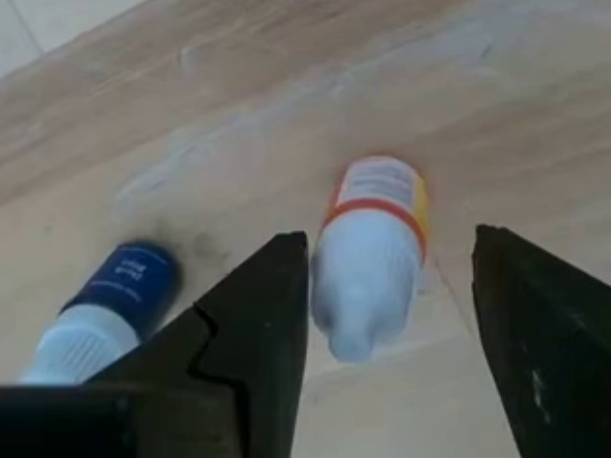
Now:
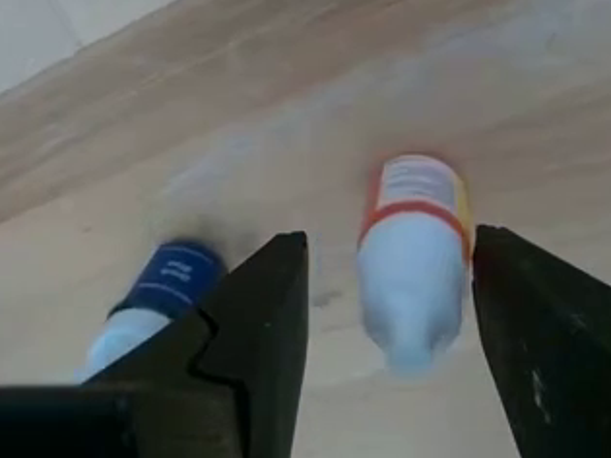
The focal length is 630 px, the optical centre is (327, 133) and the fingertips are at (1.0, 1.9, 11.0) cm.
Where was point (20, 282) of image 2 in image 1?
out of view
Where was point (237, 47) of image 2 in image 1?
[190, 54]
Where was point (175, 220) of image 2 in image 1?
[133, 219]
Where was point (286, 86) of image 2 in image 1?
[237, 91]
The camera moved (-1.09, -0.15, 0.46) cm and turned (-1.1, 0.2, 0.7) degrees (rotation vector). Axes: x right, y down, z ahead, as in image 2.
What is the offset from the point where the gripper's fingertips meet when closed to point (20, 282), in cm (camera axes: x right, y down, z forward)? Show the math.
Match in image 1: out of view, so can't triangulate
Estimated depth: about 15.1 cm
Right of the camera = (x - centre x) * depth / focal length = (20 - 327) * 15.1 / 630 = -7.4 cm
Down from the camera = (y - centre y) * depth / focal length = (282 - 133) * 15.1 / 630 = 3.6 cm
From the fingertips = (right, down, depth) - fingertips = (-7.4, 3.6, 15.1) - (1.0, 1.9, 11.0) = (-8.4, 1.7, 4.1) cm
Would the fingertips close on that exact spot? no
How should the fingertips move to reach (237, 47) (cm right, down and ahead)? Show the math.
Match in image 1: (190, 54)
Lens distortion: small
Corrected for the turn = (190, 54) rotated by (1.1, -0.2, -0.7) degrees = (186, 43)
Parallax in x = 186 - 237 = -51 px
Pixels from centre = 186 - 327 = -141 px
Depth = (focal length * move right - pixels from centre * move ahead) / parallax = (630 * (-1.09) - (-141) * 0.46) / (-51) = (-686.7 - (-64.86)) / (-51) = -621.84 / (-51) = 12.2 cm
Right of the camera = (x - centre x) * depth / focal length = (237 - 327) * 12.2 / 630 = -1.7 cm
Down from the camera = (y - centre y) * depth / focal length = (47 - 133) * 12.2 / 630 = -1.7 cm
From the fingertips = (right, down, depth) - fingertips = (-1.7, -1.7, 12.2) - (1.0, 1.9, 11.0) = (-2.7, -3.6, 1.2) cm
Would the fingertips close on that exact spot? no
